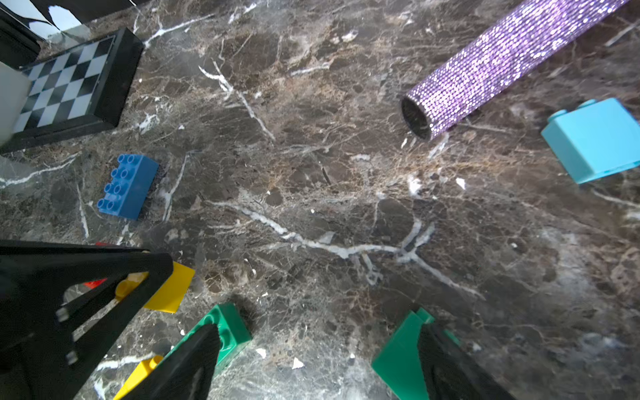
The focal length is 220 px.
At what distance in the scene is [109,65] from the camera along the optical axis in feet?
0.99

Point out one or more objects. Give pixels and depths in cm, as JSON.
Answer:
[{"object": "dark green brick", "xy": [225, 325], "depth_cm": 15.9}]

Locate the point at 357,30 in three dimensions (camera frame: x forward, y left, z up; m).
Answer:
(0.231, -0.043, 0.168)

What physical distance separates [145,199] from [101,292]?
0.438ft

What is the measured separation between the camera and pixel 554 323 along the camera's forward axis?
0.12 meters

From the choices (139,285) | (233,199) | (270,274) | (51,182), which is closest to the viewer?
(139,285)

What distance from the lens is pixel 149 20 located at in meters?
0.37

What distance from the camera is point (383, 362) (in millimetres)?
129

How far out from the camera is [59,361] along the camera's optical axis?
0.10 meters

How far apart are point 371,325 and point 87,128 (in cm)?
41.7

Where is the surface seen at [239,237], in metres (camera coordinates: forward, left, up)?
(0.199, 0.068, -0.027)

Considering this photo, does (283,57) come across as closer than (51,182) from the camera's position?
Yes

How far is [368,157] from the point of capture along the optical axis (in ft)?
0.61

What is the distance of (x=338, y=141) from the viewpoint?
199 millimetres

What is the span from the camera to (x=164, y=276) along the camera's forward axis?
15.6 centimetres

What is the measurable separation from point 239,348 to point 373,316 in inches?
3.89

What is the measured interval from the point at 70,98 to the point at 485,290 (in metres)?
0.50

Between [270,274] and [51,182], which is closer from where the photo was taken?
[270,274]
